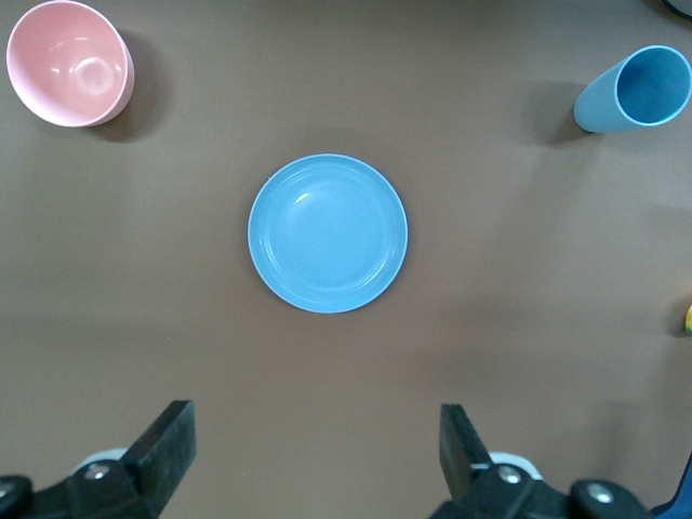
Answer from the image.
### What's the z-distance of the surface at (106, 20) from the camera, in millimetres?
~516 millimetres.

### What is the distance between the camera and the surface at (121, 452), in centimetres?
~58 centimetres.

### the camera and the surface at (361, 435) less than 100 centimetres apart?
Yes.

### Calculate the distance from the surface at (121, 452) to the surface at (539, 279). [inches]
~25 inches.

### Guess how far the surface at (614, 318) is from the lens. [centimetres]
~56 centimetres.

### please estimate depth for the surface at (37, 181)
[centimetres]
~54 centimetres.

